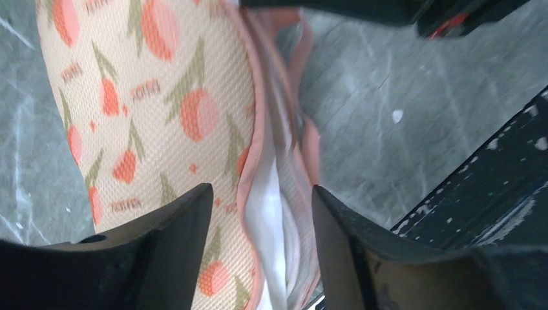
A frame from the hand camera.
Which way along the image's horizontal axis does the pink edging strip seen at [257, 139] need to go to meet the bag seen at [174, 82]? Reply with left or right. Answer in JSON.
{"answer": "left"}
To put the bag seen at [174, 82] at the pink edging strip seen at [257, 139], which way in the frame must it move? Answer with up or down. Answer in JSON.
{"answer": "down"}
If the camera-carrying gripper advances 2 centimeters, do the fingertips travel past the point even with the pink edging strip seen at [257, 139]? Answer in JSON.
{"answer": false}
